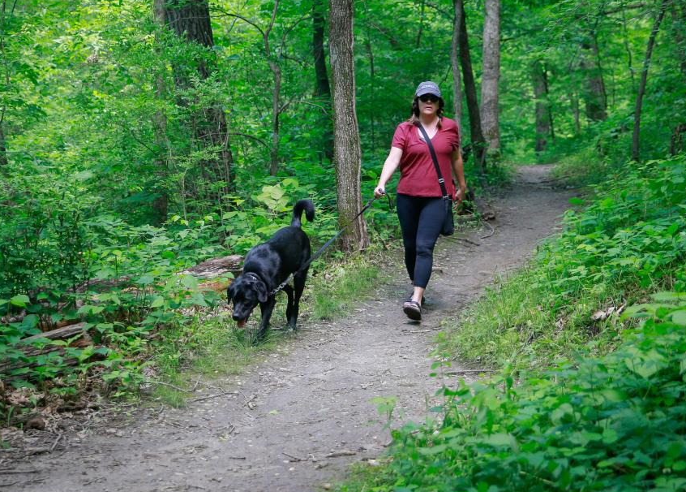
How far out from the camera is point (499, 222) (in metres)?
10.7

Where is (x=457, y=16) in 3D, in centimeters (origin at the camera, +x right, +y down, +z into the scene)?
(231, -463, 1168)

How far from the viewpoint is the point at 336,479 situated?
136 inches

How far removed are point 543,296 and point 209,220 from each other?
4.97 m

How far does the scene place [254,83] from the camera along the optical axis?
9.53 metres

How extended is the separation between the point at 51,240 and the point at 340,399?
308cm

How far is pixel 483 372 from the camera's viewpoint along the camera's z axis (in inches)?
179

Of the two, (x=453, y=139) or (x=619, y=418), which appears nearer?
(x=619, y=418)

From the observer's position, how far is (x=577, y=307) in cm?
479

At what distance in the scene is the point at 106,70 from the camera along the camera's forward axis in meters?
8.53

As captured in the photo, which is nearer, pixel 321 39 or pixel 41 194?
pixel 41 194

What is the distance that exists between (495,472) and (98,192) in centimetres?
711

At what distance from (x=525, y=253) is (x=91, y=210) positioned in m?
5.73

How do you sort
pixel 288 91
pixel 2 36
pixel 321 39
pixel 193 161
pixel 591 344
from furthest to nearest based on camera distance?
pixel 321 39
pixel 288 91
pixel 193 161
pixel 2 36
pixel 591 344

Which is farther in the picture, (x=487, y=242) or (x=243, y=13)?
(x=243, y=13)

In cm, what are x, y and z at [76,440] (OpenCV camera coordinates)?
(-181, 131, 400)

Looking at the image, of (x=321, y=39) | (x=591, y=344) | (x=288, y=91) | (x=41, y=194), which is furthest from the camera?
(x=321, y=39)

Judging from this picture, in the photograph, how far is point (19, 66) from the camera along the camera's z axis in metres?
7.48

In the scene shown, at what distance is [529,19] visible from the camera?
16.5 meters

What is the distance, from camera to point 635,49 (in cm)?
2004

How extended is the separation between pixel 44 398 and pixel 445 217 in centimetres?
402

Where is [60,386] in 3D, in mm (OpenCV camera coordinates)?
(-2150, 1065, 4448)

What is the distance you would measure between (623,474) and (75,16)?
510 inches
